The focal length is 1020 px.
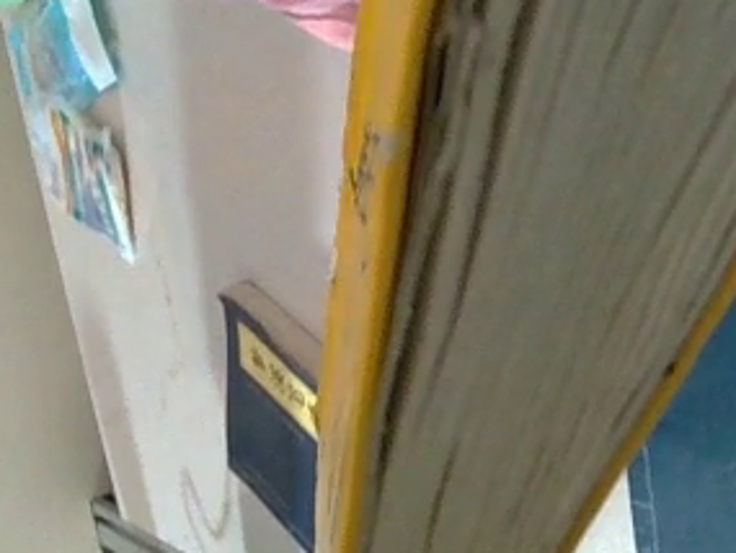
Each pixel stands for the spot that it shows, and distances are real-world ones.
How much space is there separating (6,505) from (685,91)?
0.88m

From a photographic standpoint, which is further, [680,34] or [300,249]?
[300,249]

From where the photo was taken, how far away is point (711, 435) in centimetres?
31.0

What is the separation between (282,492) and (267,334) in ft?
0.32

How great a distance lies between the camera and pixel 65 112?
0.68 metres

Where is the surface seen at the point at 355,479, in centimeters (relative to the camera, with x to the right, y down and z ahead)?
(-0.1, 1.1, 5.7)

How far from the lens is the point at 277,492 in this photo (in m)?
0.57

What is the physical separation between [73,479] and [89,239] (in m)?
0.25

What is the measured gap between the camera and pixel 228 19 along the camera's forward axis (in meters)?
0.50

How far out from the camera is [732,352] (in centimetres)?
29.5

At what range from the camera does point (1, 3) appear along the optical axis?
682mm

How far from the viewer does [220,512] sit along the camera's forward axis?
26.18 inches

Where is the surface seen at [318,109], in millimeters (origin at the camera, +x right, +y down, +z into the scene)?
(-22, -75, 457)

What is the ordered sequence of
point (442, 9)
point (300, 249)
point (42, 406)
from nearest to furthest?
1. point (442, 9)
2. point (300, 249)
3. point (42, 406)

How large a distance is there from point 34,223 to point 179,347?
271 mm

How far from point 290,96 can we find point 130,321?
0.971ft

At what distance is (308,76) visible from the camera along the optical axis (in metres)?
0.46

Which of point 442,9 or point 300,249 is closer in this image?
point 442,9

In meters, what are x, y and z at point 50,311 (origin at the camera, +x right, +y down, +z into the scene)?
(-0.268, 0.030, 0.860)

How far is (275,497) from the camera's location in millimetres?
574

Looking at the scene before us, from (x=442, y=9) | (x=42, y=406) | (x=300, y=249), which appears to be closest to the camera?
(x=442, y=9)
